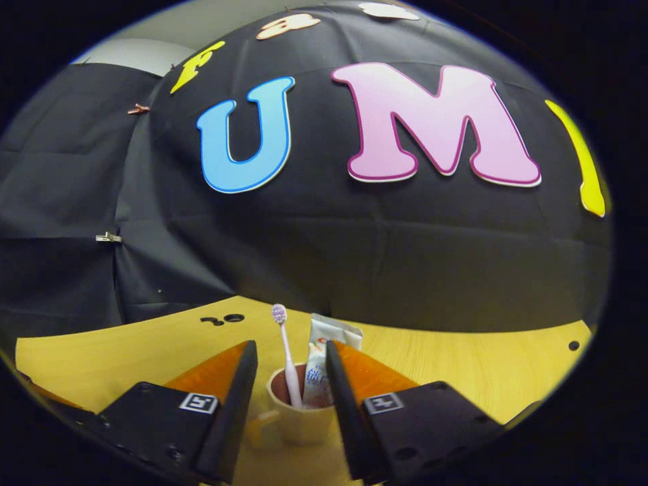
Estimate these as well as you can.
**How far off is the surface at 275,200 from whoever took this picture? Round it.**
45 centimetres

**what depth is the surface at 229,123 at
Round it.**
44 centimetres

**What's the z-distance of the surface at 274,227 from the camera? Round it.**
47 centimetres

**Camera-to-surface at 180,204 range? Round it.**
58 centimetres

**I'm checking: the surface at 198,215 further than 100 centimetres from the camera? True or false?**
false

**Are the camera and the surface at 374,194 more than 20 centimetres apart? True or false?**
true

